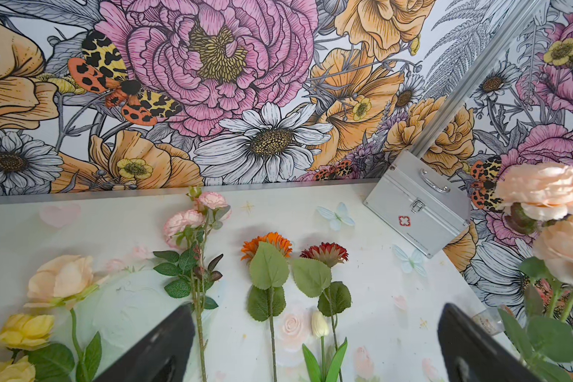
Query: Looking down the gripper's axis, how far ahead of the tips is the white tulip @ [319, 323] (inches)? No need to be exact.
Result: 9 inches ahead.
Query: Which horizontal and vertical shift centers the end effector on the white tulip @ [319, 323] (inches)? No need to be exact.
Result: It needs 0 inches left and 13 inches down.
